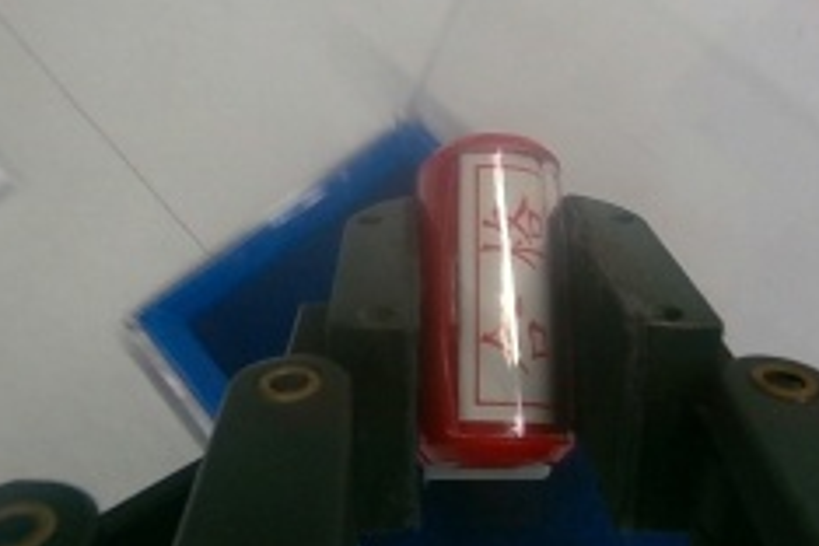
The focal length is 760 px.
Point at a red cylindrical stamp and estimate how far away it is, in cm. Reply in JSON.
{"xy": [491, 421], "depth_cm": 8.5}
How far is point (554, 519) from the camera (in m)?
0.16
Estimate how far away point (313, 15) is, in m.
0.23
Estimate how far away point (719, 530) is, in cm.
7.0
